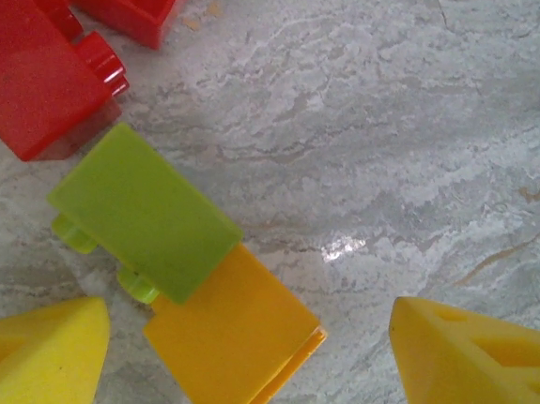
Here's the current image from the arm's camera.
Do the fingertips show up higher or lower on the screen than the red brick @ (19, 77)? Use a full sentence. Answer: In the photo, the fingertips appear lower than the red brick @ (19, 77).
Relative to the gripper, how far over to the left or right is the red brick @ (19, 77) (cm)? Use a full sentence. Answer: Centering the tool tip on the red brick @ (19, 77) calls for a sideways translation of 3.9 centimetres left.
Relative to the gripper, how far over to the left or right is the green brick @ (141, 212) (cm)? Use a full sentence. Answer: Centering the tool tip on the green brick @ (141, 212) calls for a sideways translation of 2.0 centimetres left.
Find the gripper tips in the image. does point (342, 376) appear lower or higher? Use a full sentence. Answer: Point (342, 376) is lower in the image.
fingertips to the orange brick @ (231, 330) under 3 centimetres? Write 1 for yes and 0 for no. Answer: 1
